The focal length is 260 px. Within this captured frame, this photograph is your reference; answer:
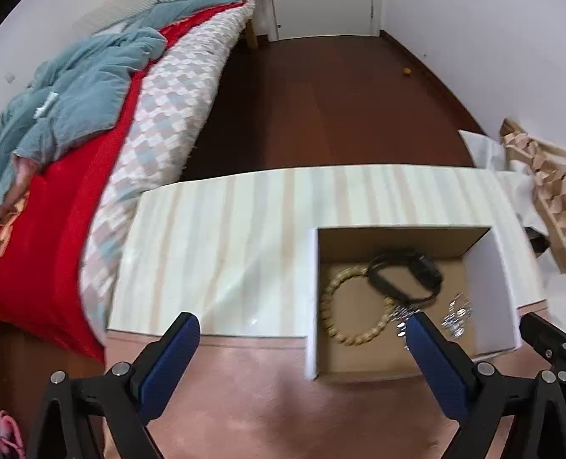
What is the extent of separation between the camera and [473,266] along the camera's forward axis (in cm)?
21.7

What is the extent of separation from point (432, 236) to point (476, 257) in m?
0.066

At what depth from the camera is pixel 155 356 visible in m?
0.075

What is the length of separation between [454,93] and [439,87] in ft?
0.469

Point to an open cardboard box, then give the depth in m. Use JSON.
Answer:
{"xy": [495, 291], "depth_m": 0.174}

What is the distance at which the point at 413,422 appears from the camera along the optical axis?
170mm

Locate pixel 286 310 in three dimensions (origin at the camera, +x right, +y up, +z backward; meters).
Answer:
(0.003, -0.081, -0.248)

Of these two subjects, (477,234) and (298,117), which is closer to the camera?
(477,234)

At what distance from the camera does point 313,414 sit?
193 mm

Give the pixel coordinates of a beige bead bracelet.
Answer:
(342, 329)

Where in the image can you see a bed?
(88, 143)

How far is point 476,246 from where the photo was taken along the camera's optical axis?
0.688 feet

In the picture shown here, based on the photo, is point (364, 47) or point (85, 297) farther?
point (364, 47)

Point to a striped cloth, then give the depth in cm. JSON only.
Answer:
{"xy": [257, 215], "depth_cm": 30.8}

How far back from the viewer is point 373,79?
48.36 inches

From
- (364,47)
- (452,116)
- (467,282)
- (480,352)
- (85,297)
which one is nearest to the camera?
(480,352)

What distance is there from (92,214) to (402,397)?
0.444 metres

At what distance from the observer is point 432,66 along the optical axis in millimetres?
1112

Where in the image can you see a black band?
(409, 274)

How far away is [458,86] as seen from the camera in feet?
3.066

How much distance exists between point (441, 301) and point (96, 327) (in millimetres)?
422

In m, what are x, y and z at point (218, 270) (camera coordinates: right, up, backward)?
(-0.072, -0.045, -0.278)
